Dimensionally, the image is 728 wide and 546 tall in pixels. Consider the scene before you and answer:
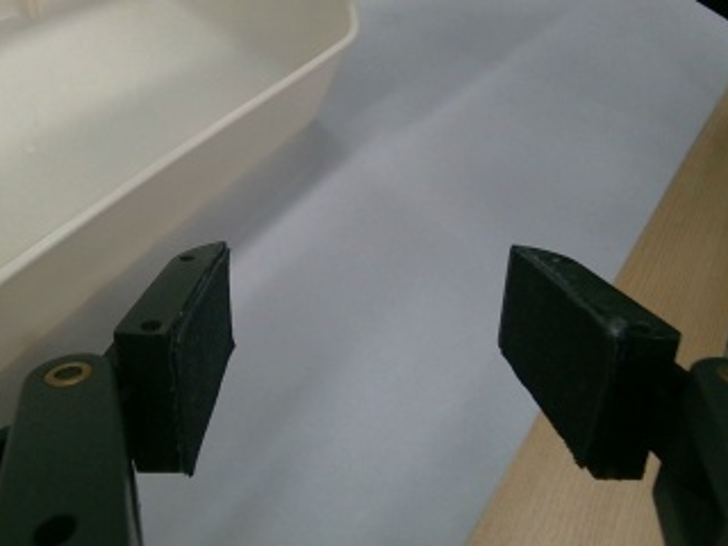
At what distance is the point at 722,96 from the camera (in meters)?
0.387

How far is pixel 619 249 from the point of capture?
25.0cm

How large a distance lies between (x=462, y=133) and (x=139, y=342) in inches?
8.74

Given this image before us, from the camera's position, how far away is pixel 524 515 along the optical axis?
17.9 centimetres

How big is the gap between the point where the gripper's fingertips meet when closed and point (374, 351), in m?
0.073

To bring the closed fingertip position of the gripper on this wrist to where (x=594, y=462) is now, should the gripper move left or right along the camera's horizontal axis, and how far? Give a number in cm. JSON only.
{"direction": "right", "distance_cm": 3.6}

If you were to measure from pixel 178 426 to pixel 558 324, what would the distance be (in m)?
0.066

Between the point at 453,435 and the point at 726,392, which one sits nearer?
the point at 726,392

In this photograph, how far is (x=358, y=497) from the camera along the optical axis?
0.154m

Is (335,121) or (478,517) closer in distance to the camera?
(478,517)

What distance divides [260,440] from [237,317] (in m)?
0.043

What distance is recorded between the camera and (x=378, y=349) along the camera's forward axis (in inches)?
7.15

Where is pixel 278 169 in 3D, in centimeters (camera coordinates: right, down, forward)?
(-3.7, -4.4, 20.9)

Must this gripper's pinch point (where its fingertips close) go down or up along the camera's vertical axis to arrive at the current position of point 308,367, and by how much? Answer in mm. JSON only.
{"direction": "down", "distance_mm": 30}

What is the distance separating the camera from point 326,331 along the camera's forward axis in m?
0.178

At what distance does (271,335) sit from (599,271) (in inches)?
6.18

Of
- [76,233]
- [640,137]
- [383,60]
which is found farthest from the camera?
[640,137]

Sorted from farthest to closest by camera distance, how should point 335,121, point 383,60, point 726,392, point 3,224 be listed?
point 383,60 > point 335,121 > point 3,224 > point 726,392

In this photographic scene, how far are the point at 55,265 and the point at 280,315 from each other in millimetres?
78

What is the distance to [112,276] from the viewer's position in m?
0.155

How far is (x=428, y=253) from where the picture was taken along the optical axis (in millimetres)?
211

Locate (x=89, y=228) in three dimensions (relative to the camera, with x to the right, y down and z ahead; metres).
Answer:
(-0.069, -0.011, 0.118)

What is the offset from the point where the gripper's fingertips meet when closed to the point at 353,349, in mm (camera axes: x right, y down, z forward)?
(-4, 25, 66)

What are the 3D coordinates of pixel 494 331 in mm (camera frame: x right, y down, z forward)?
(51, 23, 202)

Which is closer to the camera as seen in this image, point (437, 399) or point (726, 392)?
point (726, 392)

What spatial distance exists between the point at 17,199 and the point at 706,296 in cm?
32.2

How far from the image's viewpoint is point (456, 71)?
28.4cm
